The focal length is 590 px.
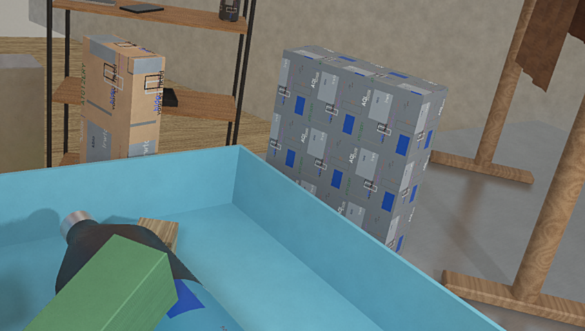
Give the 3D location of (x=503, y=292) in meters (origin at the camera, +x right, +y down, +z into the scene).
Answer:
(0.212, 0.128, 0.591)

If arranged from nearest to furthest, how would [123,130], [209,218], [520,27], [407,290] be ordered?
[407,290], [123,130], [209,218], [520,27]

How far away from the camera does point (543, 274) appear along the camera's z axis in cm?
56.9

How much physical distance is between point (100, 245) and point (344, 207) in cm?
26.2

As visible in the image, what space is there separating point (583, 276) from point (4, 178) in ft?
2.025

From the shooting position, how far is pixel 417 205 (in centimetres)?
77.7

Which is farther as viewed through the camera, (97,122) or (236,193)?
(236,193)

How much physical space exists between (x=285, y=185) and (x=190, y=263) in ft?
0.406

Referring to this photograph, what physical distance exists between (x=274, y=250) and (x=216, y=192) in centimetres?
10.7

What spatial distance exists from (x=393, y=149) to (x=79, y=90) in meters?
1.646

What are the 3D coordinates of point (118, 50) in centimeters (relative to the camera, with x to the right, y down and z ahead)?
(-17.3, -11.4, 58.3)

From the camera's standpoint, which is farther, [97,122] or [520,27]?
[520,27]

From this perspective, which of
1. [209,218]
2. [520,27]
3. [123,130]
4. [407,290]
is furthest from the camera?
[520,27]

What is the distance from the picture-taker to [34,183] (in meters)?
0.531

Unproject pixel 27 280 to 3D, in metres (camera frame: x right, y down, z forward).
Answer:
(-0.225, 0.098, 0.501)

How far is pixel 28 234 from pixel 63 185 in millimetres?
56

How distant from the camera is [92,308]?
312 millimetres

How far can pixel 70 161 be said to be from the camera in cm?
213.8

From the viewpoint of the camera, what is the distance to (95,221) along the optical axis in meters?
0.499

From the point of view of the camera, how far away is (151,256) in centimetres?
33.9

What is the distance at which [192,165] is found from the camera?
63.2cm

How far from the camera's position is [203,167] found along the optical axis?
2.109 feet

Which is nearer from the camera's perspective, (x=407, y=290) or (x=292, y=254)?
(x=407, y=290)
